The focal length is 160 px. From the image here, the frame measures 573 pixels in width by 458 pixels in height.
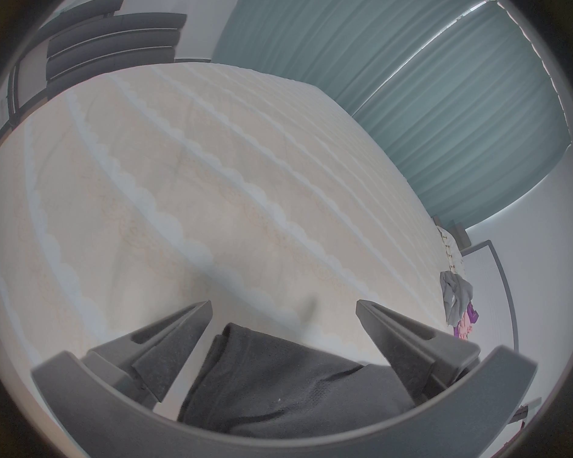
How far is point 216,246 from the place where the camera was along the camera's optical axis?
0.371ft

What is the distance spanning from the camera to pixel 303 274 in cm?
14.6

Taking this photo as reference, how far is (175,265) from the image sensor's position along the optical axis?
9.1cm

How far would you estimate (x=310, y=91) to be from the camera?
61.5 centimetres

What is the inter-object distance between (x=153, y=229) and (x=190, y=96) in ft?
0.723

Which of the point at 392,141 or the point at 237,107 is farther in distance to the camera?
the point at 392,141

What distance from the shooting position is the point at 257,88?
0.300m

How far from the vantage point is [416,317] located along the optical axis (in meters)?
0.240

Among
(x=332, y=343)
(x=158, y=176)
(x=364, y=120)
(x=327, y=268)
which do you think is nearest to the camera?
(x=158, y=176)

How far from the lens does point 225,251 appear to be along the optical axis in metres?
0.115

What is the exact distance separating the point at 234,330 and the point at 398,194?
2.222 ft

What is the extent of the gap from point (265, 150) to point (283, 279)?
0.165m

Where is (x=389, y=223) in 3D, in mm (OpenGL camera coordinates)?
(240, 12, -327)

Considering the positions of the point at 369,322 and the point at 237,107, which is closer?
the point at 369,322

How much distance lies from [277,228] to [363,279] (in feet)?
0.440

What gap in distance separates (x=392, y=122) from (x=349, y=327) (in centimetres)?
153.3

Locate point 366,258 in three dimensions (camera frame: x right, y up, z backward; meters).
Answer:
(0.117, -0.043, -0.214)

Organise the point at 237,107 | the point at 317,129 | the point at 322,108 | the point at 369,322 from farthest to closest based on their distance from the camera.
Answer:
1. the point at 322,108
2. the point at 317,129
3. the point at 237,107
4. the point at 369,322

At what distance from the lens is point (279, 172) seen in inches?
7.45

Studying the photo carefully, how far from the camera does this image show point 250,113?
0.223 meters

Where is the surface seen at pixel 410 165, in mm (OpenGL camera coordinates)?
(1127, 573, -1148)

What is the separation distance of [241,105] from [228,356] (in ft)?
1.076

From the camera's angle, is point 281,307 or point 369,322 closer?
point 369,322
